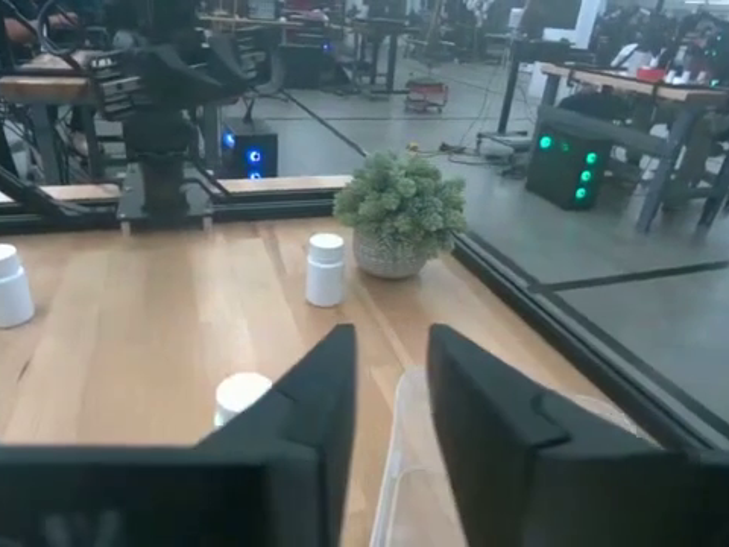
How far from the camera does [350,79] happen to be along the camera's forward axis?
4.904 m

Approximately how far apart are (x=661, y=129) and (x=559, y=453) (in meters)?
4.068

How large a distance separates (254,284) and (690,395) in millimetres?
1941

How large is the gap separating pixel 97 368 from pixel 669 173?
3.711 m

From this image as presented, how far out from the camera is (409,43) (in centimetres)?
484.2

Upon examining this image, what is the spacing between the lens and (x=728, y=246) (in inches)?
125.94

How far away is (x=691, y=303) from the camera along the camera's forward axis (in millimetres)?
2520

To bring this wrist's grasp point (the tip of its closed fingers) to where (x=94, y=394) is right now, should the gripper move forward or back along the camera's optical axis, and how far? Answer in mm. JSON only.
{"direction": "forward", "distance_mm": 272}

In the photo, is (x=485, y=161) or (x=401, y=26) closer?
(x=485, y=161)

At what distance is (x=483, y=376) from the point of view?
0.081 metres

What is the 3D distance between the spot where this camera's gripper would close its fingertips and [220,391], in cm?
22.5

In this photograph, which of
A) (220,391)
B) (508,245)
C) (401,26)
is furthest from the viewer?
(401,26)

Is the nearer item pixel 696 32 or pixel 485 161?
pixel 696 32

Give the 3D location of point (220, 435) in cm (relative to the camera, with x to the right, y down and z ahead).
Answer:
(-1.8, 2.1, 6.2)

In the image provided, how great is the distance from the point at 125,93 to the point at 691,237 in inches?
145.23

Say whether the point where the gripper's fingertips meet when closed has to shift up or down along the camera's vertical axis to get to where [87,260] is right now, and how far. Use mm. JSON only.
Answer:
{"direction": "up", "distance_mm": 34}

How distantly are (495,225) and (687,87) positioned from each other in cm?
140.5

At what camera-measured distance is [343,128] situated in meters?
4.604

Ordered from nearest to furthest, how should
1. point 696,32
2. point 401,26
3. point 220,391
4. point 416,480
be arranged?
point 220,391 < point 416,480 < point 696,32 < point 401,26

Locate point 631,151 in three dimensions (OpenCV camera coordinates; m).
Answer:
(1.851, -0.851, 3.494)

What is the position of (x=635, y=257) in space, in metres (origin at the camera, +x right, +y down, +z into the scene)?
(1.583, -0.094, 2.941)

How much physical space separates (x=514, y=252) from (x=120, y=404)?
2720 millimetres

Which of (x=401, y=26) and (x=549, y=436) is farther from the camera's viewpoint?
(x=401, y=26)

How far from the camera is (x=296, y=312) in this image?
0.514m

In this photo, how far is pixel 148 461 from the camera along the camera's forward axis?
0.034 metres

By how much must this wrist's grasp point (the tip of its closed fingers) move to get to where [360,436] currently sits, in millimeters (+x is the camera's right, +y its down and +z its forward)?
(-9, 104, 262)

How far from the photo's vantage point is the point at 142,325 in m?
0.467
